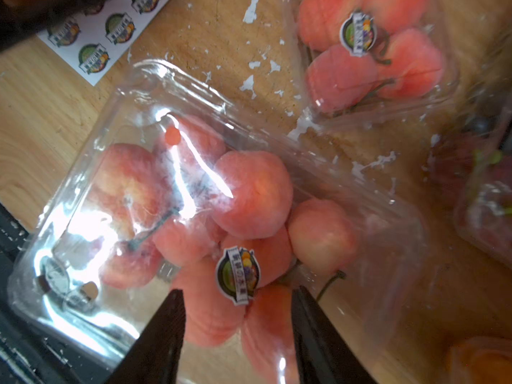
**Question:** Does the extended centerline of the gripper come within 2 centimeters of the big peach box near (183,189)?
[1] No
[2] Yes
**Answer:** 1

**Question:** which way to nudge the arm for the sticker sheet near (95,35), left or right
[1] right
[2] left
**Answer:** 2

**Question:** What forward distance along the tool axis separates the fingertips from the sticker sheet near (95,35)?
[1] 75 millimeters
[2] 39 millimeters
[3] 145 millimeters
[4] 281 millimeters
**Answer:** 3

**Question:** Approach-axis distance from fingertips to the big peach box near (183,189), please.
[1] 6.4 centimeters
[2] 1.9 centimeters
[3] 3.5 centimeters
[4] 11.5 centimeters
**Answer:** 3

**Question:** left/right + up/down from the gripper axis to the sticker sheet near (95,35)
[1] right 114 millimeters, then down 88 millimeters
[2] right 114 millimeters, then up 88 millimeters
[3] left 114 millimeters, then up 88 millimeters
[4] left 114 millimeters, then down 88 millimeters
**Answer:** 3

